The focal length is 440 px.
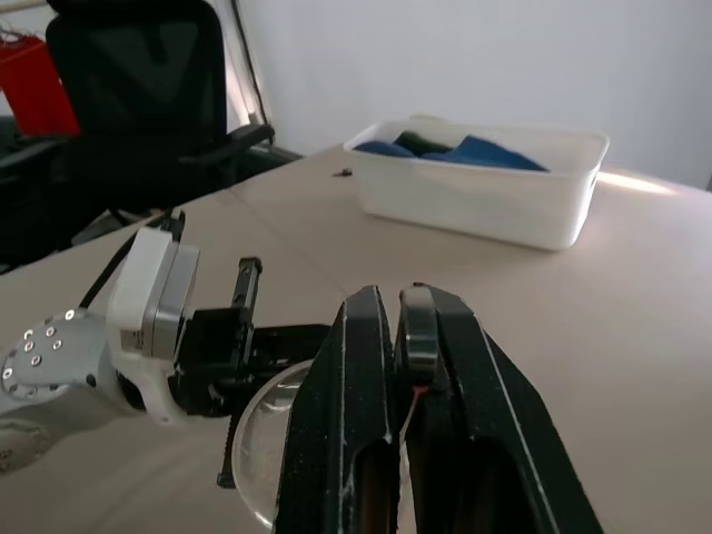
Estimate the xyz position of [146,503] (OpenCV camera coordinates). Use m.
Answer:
(-0.116, 0.135, 0.248)

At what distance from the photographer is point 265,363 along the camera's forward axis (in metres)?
0.214

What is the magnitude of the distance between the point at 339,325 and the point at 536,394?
0.108 ft

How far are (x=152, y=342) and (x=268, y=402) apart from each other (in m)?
0.058

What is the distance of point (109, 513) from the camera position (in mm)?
247

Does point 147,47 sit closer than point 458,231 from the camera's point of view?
No

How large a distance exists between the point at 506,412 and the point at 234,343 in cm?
16.7

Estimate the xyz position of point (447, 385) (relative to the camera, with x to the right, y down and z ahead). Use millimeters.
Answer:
(14, 18, 65)

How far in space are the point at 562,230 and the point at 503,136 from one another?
136 millimetres

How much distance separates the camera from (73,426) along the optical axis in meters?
0.225

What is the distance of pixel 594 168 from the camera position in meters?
0.369

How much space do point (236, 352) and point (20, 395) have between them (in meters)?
0.109

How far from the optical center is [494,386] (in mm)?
64

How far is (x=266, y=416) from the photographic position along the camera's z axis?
0.200 m

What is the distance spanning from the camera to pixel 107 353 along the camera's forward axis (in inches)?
8.44

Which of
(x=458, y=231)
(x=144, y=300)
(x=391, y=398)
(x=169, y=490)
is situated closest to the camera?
(x=391, y=398)

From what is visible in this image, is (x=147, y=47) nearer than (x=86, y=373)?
No

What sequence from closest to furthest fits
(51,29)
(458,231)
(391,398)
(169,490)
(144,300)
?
(391,398), (144,300), (169,490), (458,231), (51,29)

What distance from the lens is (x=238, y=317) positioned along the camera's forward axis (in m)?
0.218

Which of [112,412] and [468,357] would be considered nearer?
[468,357]

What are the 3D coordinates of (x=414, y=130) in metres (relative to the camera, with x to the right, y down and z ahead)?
(0.076, -0.162, 0.524)

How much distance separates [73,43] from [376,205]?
0.899 metres

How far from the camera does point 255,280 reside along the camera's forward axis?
0.262 meters
